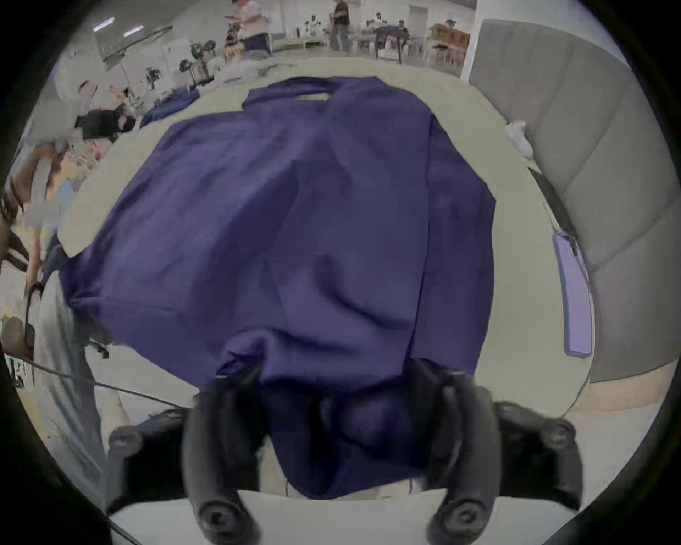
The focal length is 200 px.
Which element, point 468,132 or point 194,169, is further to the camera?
point 468,132

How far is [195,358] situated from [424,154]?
9.78 inches

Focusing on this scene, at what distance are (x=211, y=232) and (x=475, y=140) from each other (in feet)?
1.318

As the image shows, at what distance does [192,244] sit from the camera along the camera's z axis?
134mm

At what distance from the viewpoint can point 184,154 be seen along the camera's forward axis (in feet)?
0.557

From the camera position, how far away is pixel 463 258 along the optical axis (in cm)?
13.0

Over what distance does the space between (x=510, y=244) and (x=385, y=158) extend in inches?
6.39

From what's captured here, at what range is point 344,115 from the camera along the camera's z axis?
0.167m

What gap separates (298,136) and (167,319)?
0.646 feet

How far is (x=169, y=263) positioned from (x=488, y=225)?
0.904 ft

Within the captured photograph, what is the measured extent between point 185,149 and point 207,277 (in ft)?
0.636

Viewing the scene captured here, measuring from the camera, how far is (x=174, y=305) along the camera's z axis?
120mm

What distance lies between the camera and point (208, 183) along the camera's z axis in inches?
6.00

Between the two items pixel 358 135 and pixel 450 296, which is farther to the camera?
pixel 358 135

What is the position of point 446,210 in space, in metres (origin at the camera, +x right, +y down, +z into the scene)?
(0.082, -0.048, 0.139)

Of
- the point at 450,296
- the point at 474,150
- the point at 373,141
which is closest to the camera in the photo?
the point at 450,296

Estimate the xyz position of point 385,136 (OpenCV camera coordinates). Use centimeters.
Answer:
(4.2, -12.9, 15.9)

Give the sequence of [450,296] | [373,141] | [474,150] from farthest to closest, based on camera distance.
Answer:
[474,150]
[373,141]
[450,296]

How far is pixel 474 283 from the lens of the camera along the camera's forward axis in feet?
0.402

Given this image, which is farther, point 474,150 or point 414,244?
point 474,150

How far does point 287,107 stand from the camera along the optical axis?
184mm

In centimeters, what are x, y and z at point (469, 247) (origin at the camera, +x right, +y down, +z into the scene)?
(9.8, -2.0, 13.2)

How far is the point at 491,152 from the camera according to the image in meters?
0.235
